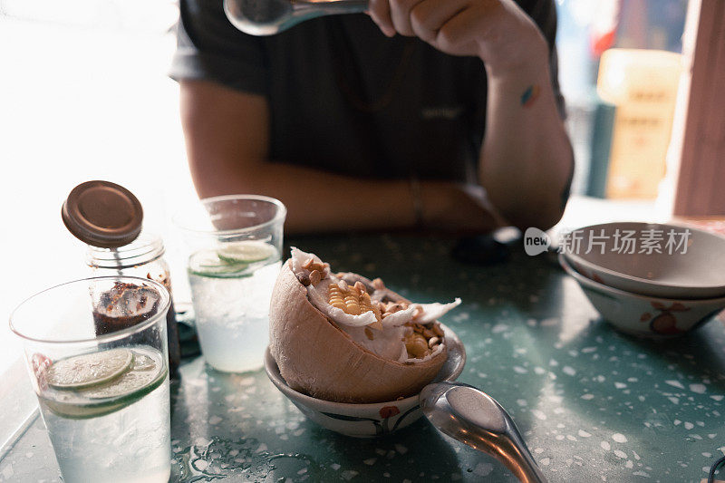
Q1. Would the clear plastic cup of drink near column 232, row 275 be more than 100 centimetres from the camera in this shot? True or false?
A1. false

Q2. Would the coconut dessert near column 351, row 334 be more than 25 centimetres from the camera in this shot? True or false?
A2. true

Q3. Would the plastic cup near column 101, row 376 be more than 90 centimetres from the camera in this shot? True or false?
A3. false

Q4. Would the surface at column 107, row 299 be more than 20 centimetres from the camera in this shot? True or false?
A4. true

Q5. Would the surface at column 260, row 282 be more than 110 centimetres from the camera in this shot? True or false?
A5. false

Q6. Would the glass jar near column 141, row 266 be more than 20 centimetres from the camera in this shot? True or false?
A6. true

